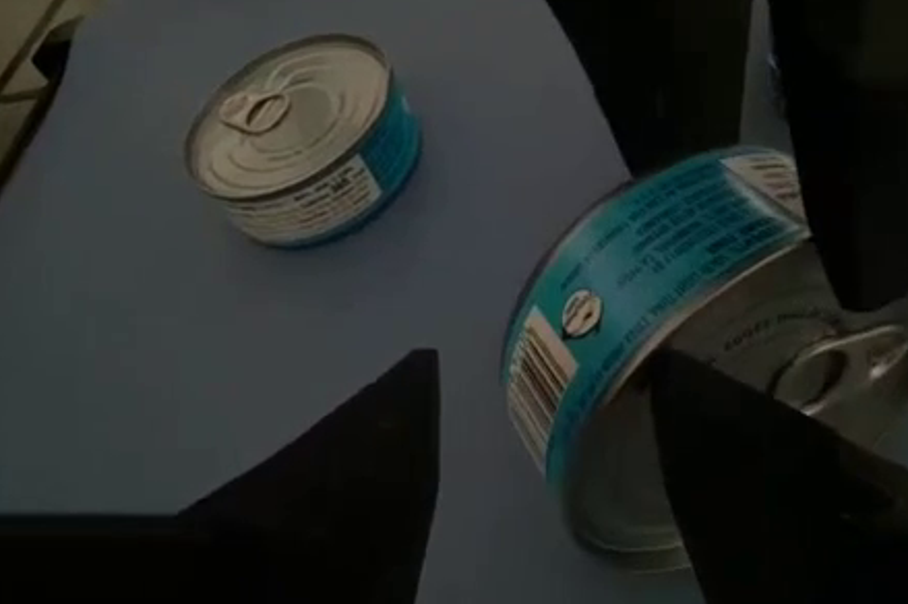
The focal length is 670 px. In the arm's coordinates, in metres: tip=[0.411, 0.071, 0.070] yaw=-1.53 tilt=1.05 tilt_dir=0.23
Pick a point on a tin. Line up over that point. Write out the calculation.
Tin: pixel (303, 141)
Where the gripper would land: (550, 387)
Offset right in the picture ~ -0.090 m
Offset up in the picture ~ 0.128 m
Picture right, in the arm's axes = (cos(yaw), sin(yaw)) = (cos(-1.53), sin(-1.53)) = (0.041, -0.999)
Picture up, in the arm's axes = (-sin(yaw), cos(yaw)) = (0.999, 0.041)
Move = offset right * picture right + offset up * picture up = -0.090 * (0.041, -0.999) + 0.128 * (0.999, 0.041) = (0.124, 0.095) m
Target = tip + move = (0.411, 0.071) + (0.124, 0.095) = (0.535, 0.166) m
Distance to move = sqrt(0.124**2 + 0.095**2) = 0.156 m
Lined up before the move (within 0.02 m)? 0.156 >= 0.02, so no
